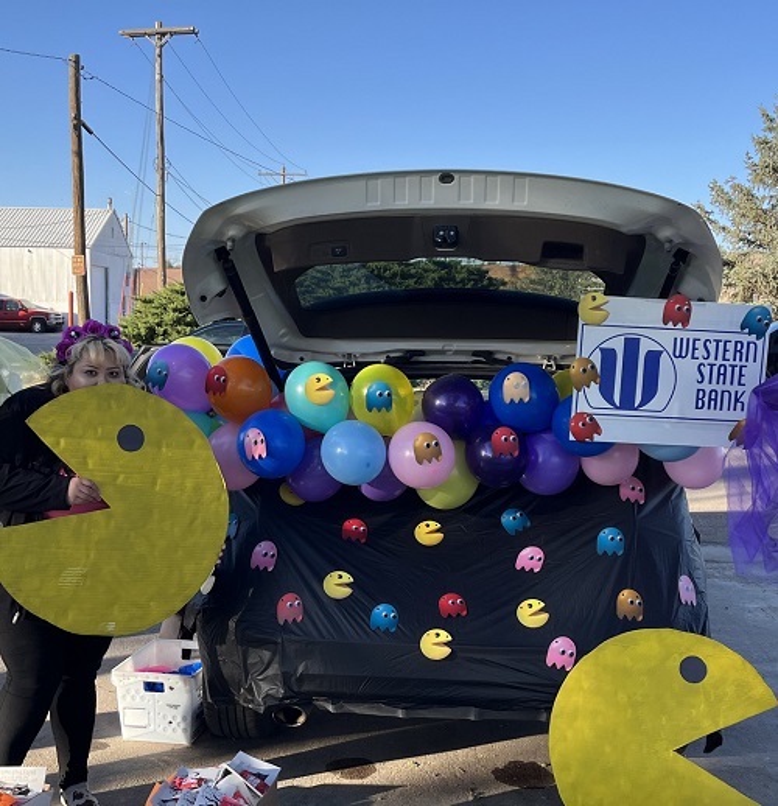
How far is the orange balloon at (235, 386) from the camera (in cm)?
297.1
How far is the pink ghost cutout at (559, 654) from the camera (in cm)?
252.5
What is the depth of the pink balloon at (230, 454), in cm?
291.4
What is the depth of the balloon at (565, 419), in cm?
271.3
